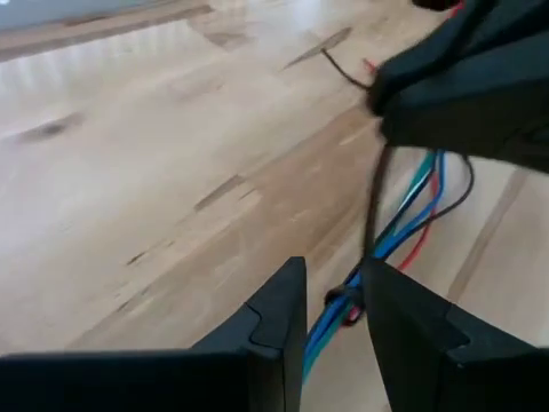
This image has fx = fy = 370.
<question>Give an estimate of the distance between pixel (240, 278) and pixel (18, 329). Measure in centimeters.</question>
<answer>Around 7.0 cm, point to point.</answer>
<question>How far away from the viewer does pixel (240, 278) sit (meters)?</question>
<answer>It's roughly 0.144 m from the lens.</answer>
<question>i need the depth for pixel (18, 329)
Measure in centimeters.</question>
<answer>Depth: 11.8 cm.</answer>
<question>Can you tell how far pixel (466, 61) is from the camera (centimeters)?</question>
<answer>The depth is 7.2 cm.</answer>
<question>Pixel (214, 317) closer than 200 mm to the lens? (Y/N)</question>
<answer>Y</answer>
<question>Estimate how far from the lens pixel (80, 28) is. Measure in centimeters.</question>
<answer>About 21.6 cm.</answer>
